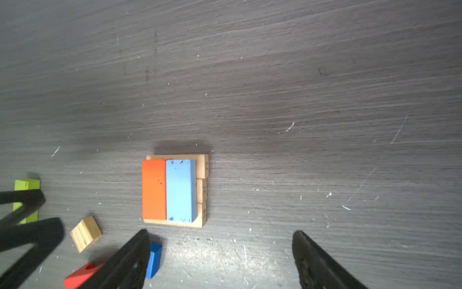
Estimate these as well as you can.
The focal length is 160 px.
how much the gripper must go left-right, up-down and front-back for touching the dark blue block near (156, 248)? The fingertips need to go 8.0 cm to the left, 10.7 cm down and 6.3 cm forward.
What lateral offset do the fingertips have to make up to be aligned with the orange block near (154, 191)? Probably 7.2 cm to the left.
is the tan cube near (85, 233) more right than the gripper fingers
True or false? false
Say the depth of the orange block near (154, 191). Estimated at 17.5 cm.
What is the projected distance from the fingertips to the tan cube near (85, 233) along the approach direction? Around 8.6 cm to go.
If I wanted my jaws lined up with the light blue block near (180, 169), how far would I slide sideways? 4.3 cm to the left to line up with the light blue block near (180, 169).
Looking down the gripper's axis, how far ahead of the tips is the light blue block near (180, 169)? Roughly 7.9 cm ahead of the tips.
